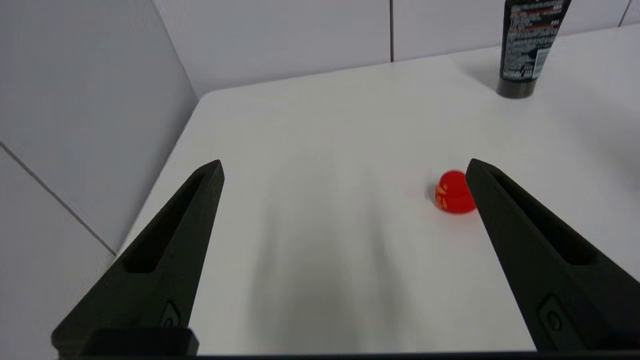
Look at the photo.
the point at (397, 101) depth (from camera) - 50.3 cm
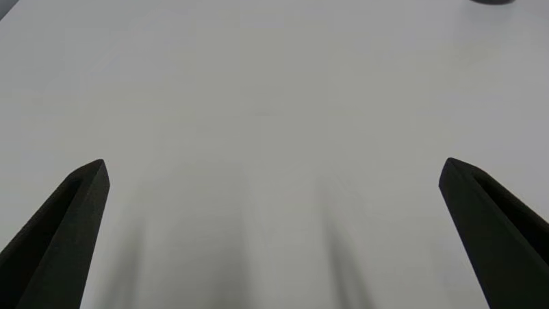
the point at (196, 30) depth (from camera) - 44.5 cm
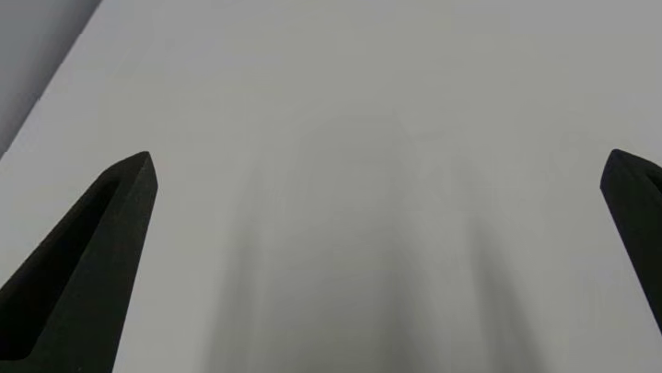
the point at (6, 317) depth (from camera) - 8.2 cm
